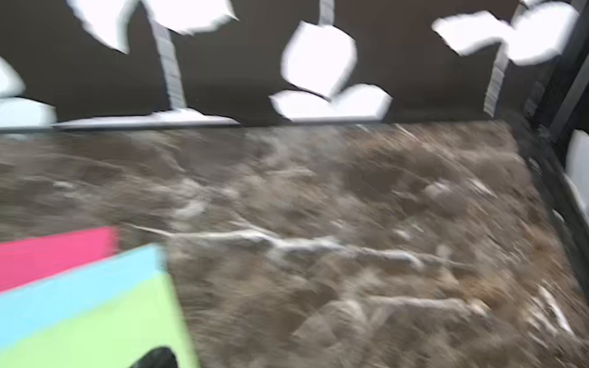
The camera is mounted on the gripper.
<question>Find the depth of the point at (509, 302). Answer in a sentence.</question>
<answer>The point at (509, 302) sits 36.1 cm from the camera.</answer>
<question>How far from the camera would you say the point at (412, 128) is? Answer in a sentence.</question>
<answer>The point at (412, 128) has a depth from the camera of 48.6 cm.</answer>
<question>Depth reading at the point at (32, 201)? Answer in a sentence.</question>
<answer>From where the picture was taken, the point at (32, 201) is about 45.4 cm away.</answer>
